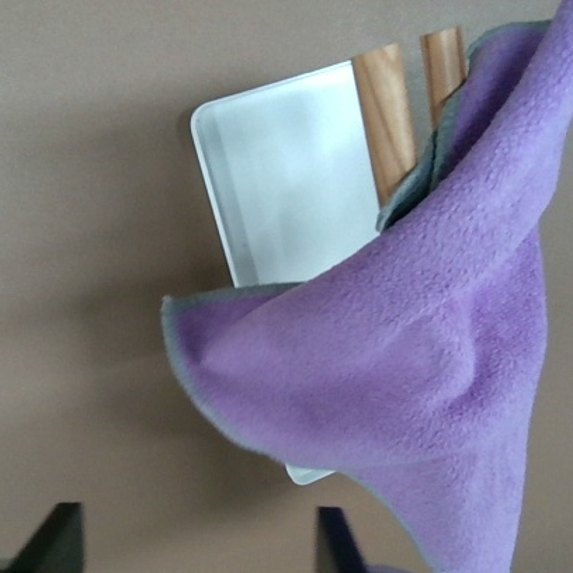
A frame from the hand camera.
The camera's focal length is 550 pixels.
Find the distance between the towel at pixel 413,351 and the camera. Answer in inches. 7.7 in
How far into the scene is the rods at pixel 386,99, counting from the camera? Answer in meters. 0.170 m
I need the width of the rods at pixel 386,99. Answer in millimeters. 14 mm
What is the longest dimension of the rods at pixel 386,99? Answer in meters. 0.041 m
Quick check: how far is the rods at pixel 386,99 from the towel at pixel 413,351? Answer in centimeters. 8.5 cm
